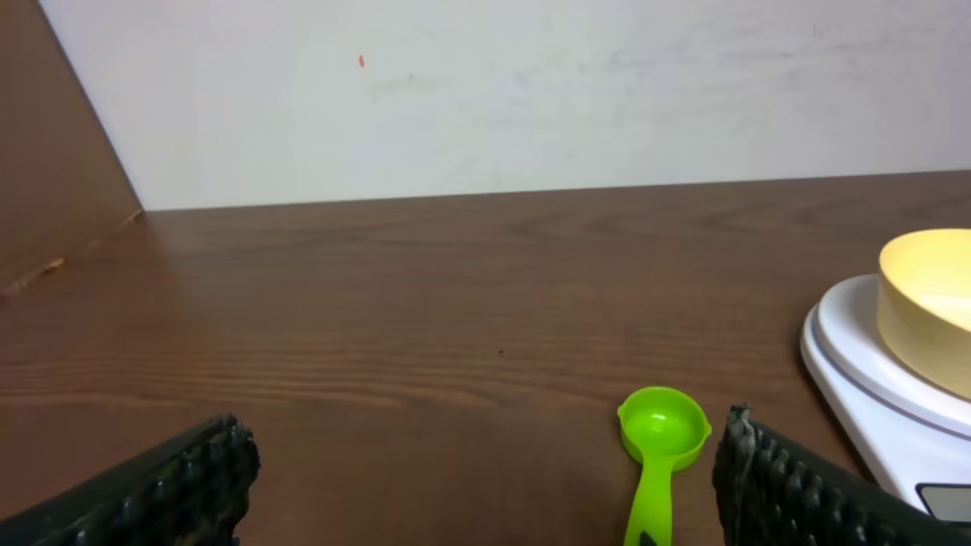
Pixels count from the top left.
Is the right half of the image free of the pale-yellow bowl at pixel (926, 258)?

no

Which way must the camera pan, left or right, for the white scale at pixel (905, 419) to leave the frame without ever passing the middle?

left

